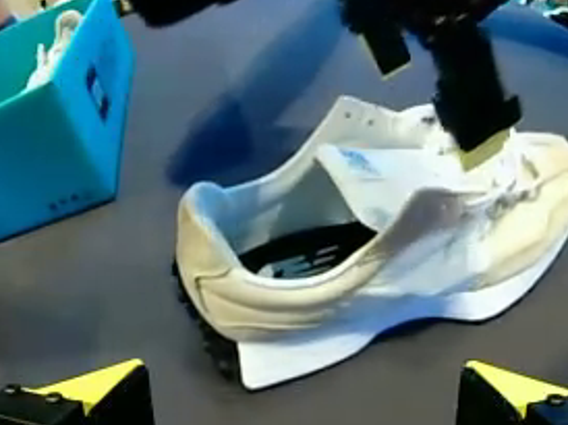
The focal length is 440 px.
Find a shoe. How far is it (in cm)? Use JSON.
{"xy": [363, 260], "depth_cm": 20.3}
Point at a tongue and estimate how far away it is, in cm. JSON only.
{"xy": [378, 173], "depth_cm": 24.2}
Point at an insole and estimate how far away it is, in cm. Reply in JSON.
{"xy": [307, 253], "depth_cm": 27.0}
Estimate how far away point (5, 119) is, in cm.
30.9
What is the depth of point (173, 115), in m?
0.504
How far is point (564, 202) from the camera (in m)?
0.241
